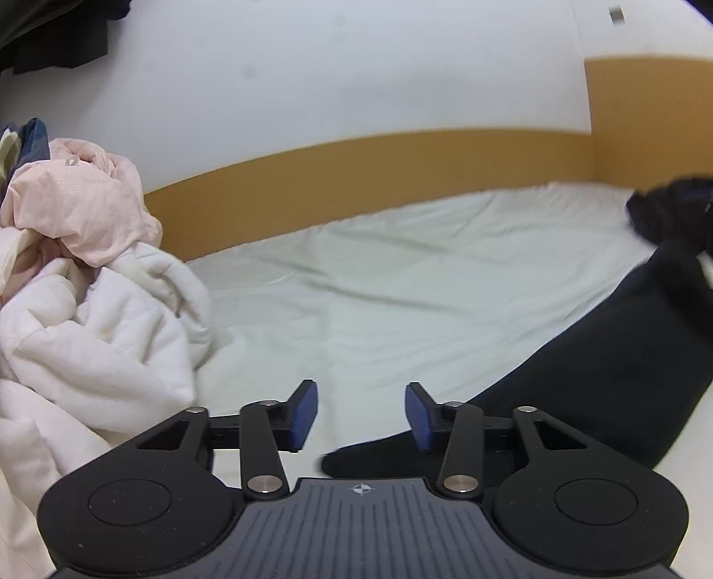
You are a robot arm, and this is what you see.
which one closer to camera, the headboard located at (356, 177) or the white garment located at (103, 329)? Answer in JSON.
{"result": "white garment"}
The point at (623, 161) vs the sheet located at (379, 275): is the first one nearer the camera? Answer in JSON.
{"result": false}
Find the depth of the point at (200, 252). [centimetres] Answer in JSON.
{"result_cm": 84.0}
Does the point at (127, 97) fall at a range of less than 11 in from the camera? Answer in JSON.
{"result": false}
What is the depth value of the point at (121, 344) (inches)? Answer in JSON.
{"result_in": 9.6}
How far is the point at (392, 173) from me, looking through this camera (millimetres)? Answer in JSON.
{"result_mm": 899}
